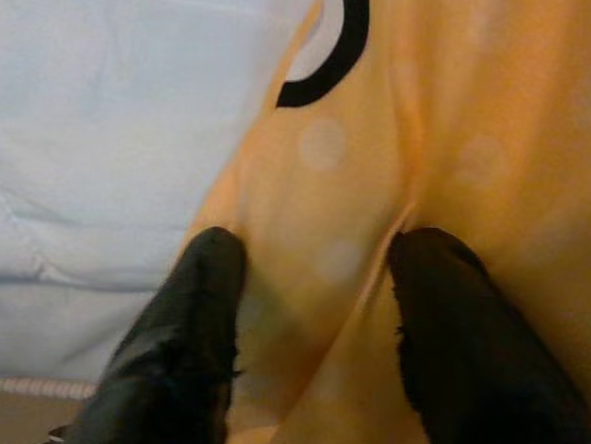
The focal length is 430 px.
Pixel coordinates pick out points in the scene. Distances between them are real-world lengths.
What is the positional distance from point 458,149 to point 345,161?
0.91 inches

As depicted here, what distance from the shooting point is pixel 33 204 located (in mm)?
122

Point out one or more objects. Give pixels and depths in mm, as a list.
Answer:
- yellow cloth (318,179): 95 mm

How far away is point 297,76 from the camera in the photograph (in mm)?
97

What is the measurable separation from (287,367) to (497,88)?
0.251ft

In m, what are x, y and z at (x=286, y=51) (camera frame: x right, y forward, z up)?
(-0.002, 0.098, 0.039)

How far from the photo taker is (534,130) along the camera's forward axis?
0.08 m

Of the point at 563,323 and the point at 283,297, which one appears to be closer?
the point at 563,323

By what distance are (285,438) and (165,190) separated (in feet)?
0.23

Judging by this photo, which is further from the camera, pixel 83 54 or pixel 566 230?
pixel 83 54

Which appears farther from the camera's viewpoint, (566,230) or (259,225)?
(259,225)

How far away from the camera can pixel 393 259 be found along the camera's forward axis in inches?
3.68

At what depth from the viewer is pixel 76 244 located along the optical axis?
0.401 feet

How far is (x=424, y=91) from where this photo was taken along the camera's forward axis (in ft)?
0.28

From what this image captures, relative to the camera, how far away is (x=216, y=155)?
0.347 ft

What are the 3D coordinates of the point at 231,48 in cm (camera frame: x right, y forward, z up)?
(-1.6, 10.3, 4.2)

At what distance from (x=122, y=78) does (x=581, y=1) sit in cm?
10.0

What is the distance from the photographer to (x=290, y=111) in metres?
0.10
